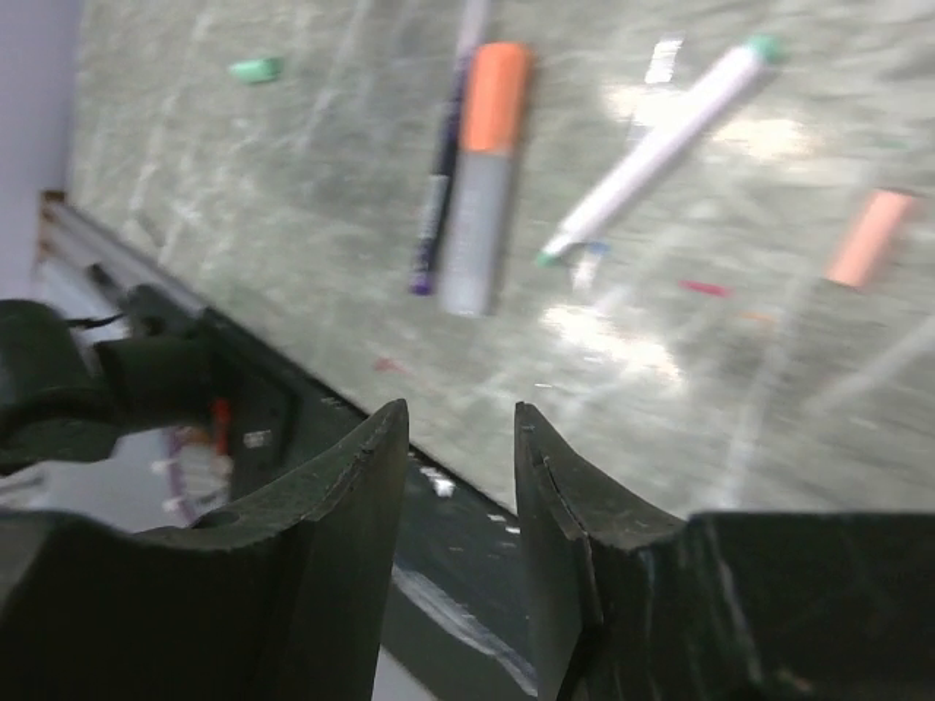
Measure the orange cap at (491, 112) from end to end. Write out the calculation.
True size: about 4.4 cm
Edges: (484, 150), (505, 43)
Size in pixels = sqrt((505 - 484)^2 + (150 - 43)^2) = 109 px
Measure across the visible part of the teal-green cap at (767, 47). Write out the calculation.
True size: about 1.3 cm
Edges: (754, 35), (782, 61)
Size in pixels = sqrt((782 - 754)^2 + (61 - 35)^2) = 38 px
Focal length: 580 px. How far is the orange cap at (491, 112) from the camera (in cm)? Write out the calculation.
Distance from the camera = focal length * true size / size in pixels = 580 * 4.4 / 109 = 23.4 cm
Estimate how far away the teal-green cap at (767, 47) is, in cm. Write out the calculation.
Distance from the camera = focal length * true size / size in pixels = 580 * 1.3 / 38 = 19.8 cm
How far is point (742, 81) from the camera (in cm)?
19.5
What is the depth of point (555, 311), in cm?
25.0
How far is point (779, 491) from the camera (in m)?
0.206
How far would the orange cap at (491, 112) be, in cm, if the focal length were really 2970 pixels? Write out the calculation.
Distance from the camera = focal length * true size / size in pixels = 2970 * 4.4 / 109 = 119.9 cm
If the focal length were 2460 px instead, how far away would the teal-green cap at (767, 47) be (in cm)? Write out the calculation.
Distance from the camera = focal length * true size / size in pixels = 2460 * 1.3 / 38 = 84.2 cm
